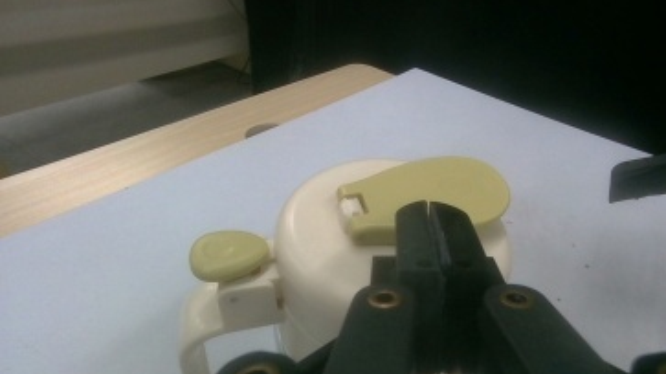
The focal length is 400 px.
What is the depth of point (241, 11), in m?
1.537
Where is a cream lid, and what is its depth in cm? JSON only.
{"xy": [312, 239], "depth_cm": 11.6}
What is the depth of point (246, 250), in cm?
11.4
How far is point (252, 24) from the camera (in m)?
1.378
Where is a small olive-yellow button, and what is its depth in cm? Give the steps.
Location: (230, 255)
Edges: (231, 231), (231, 281)
Size in pixels = 281 − 231 = 50 px
Actual size ≈ 1.5 cm
Depth = focal length × actual size / size in pixels = 400 × 1.5 / 50 = 12.0 cm
